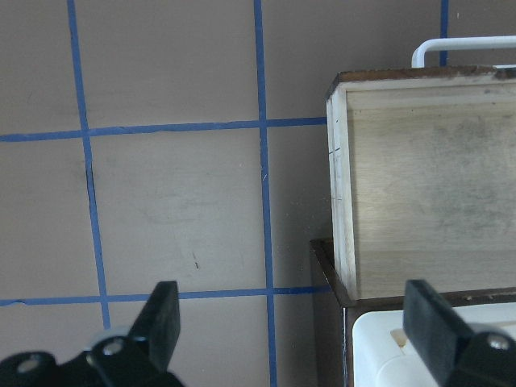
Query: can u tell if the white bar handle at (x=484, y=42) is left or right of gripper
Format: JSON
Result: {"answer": "right"}
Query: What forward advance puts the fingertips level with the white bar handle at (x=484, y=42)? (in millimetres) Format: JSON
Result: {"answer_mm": 240}
